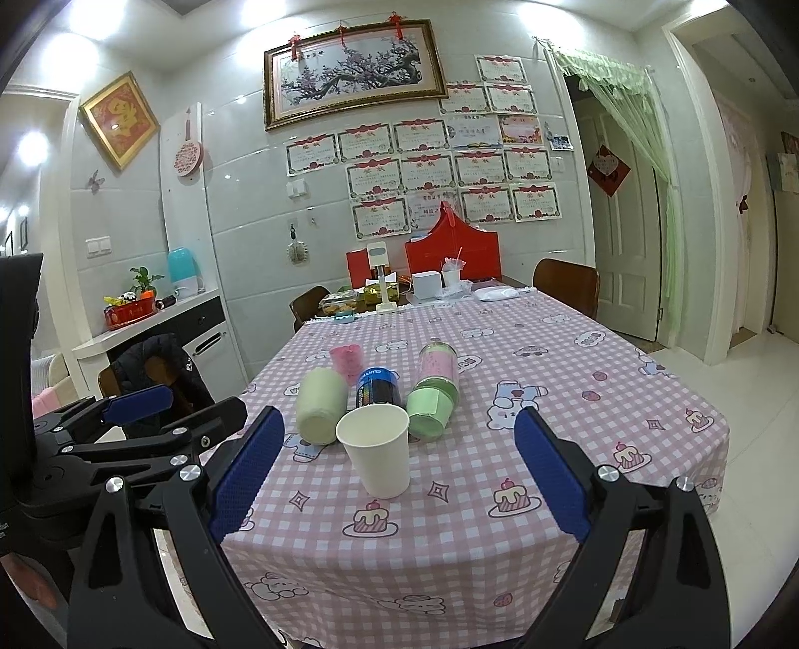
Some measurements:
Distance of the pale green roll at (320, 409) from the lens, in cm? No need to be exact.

Approx. 38 cm.

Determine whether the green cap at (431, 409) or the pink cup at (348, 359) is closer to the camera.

The green cap.

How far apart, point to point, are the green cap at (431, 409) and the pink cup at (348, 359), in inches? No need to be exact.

Approx. 9 in.

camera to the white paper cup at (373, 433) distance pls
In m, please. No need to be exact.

Approx. 0.32 m.

